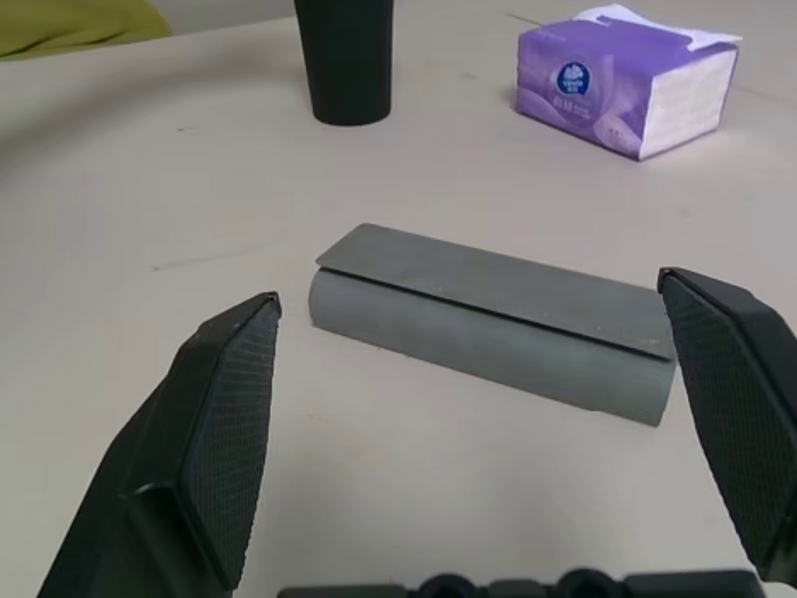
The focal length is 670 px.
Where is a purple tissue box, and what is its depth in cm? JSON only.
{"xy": [624, 85], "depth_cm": 43.2}
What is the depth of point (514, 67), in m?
0.612
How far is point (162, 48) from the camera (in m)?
0.665
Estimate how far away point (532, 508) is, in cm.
23.1
